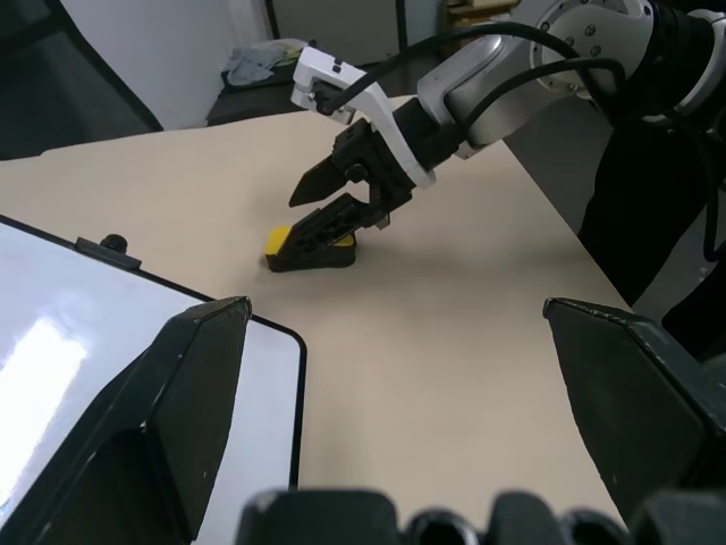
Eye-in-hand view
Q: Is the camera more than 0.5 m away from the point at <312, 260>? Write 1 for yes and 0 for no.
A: 0
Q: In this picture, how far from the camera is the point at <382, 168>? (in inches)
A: 11.4
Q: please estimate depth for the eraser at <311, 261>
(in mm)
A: 329
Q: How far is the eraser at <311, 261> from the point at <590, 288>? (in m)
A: 0.193
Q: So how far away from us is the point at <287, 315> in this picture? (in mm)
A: 297
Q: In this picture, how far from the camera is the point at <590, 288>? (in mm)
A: 296
